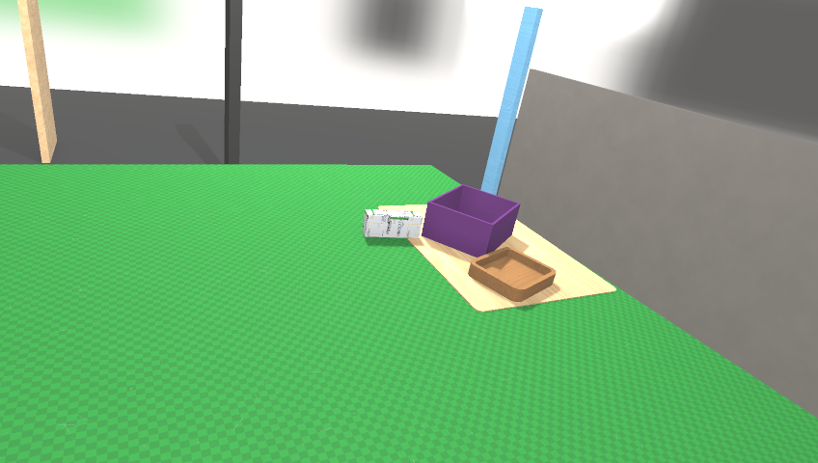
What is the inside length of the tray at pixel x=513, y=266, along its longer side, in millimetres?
122
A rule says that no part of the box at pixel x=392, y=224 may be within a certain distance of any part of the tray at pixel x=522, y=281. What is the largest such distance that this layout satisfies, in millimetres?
148
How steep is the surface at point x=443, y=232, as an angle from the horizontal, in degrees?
90
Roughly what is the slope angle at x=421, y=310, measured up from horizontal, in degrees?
0
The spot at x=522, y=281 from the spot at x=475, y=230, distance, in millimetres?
140
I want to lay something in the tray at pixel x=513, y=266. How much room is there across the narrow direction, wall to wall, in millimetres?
102
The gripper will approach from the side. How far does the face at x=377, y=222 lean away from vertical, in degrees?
0
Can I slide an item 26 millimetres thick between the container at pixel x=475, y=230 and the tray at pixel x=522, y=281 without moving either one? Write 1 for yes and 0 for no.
0
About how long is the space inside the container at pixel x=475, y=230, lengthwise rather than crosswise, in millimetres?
167
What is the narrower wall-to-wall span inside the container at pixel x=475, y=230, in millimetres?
136
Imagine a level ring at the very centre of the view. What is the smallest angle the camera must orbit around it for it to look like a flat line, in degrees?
24
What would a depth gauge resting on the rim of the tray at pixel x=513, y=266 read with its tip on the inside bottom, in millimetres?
17
